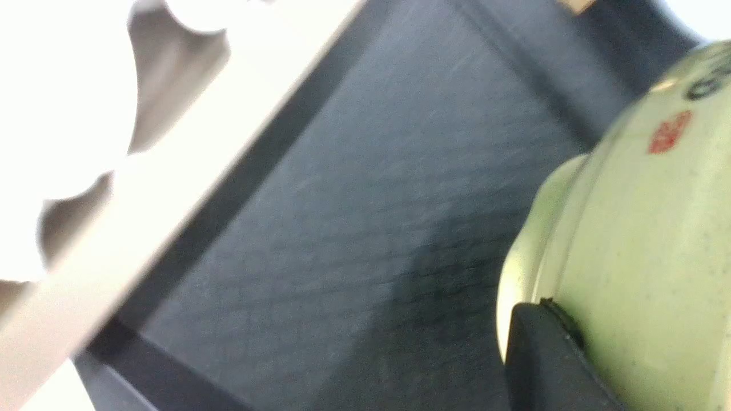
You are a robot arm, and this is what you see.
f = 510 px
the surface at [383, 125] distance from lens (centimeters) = 21.9
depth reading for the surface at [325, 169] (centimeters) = 21.1
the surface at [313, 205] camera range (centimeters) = 21.0
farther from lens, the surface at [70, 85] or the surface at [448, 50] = surface at [448, 50]
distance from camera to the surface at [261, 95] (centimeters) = 11.3
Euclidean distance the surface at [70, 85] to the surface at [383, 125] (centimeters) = 13.3
